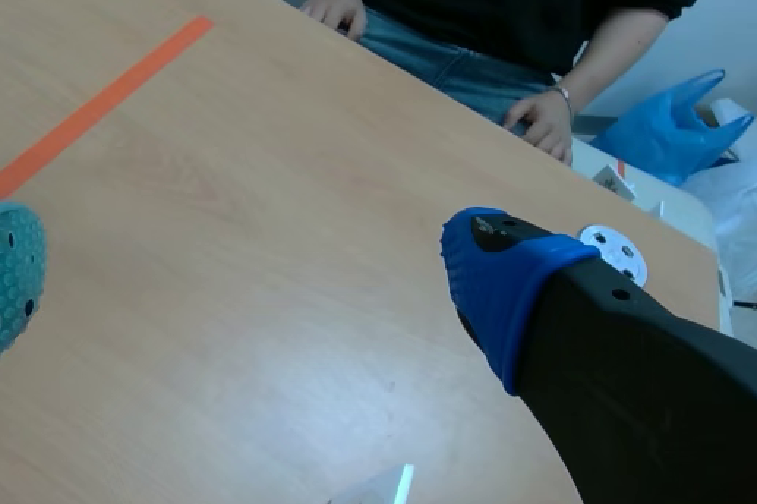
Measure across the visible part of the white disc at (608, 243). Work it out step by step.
Actual span ≈ 7.8 cm
Edge pixels: (586, 227), (648, 273)
Span in the image = √((648 - 586)² + (273 - 227)²) = 77 px
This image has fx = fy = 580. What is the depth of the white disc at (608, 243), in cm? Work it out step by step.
Depth = focal length × actual span / span in the image = 580 × 7.8 / 77 = 58.8 cm
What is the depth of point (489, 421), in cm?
42.4
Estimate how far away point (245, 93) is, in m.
0.554
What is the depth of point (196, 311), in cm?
40.5
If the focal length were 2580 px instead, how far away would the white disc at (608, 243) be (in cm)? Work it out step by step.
Depth = focal length × actual span / span in the image = 2580 × 7.8 / 77 = 261.4 cm
